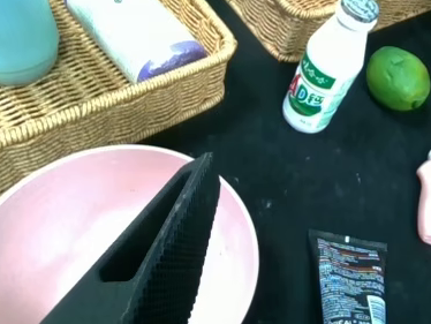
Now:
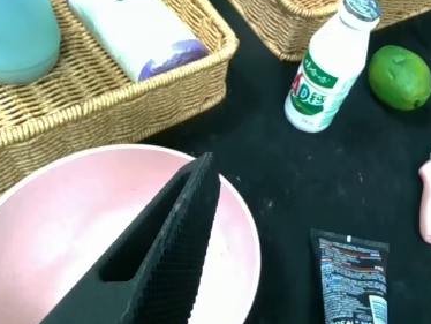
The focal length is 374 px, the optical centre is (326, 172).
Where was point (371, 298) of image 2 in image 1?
[369, 298]
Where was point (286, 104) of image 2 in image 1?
[284, 105]
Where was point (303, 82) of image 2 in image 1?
[301, 83]
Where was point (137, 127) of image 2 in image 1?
[136, 128]
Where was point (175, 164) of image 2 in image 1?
[174, 164]
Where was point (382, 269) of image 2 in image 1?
[380, 269]
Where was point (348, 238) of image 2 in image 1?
[346, 238]
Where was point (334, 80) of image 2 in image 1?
[332, 80]
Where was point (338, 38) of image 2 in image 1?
[336, 39]
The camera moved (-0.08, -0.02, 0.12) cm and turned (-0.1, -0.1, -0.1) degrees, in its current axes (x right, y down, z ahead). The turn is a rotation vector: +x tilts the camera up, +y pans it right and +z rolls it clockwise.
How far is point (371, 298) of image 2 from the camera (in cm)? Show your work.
Match in image 1: (369, 298)
Lens distortion: small
With the camera's turn undone = (369, 298) rotated by (0.1, 0.1, 0.1) degrees = (369, 297)
Parallax in x = 369 - 371 = -2 px, too small to triangulate
Depth by eye ≈ 28.8 cm
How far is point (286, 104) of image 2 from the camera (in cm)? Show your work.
Match in image 1: (284, 105)
Lens distortion: small
With the camera's turn undone = (284, 105) rotated by (0.1, 0.1, 0.1) degrees = (285, 104)
Parallax in x = 285 - 286 = -1 px, too small to triangulate
Depth by eye ≈ 37.4 cm
